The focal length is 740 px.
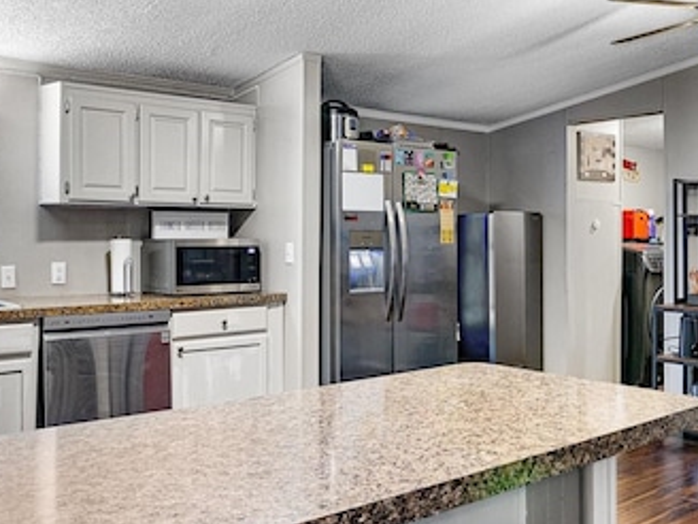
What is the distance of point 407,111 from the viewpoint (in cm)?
578

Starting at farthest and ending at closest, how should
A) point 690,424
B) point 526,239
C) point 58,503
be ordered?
point 526,239 > point 690,424 > point 58,503

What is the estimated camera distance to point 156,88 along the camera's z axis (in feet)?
14.8

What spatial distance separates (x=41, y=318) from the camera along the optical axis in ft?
11.6

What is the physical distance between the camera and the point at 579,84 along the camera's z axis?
17.7 feet

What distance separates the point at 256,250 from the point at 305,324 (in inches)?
21.6

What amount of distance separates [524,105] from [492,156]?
723mm

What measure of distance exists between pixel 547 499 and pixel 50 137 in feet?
11.3

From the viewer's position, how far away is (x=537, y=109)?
6002 mm

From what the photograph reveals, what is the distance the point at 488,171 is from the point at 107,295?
3561 millimetres

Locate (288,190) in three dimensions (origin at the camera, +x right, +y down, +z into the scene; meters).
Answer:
(-0.35, -0.42, 4.30)

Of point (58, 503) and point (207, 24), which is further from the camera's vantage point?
point (207, 24)

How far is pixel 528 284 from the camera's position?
18.6 ft

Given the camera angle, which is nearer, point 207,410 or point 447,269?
point 207,410

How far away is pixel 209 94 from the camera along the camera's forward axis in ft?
15.7

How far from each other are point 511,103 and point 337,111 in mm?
1936

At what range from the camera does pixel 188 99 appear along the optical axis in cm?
429

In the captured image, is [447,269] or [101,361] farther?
[447,269]

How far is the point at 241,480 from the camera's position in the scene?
1056mm

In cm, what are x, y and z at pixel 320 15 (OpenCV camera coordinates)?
(-14, -123, 368)

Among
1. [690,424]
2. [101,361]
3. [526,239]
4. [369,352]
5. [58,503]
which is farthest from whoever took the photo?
[526,239]

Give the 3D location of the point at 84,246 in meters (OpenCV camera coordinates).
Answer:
(-1.52, -0.10, 4.33)

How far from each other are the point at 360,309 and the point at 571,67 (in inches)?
87.6
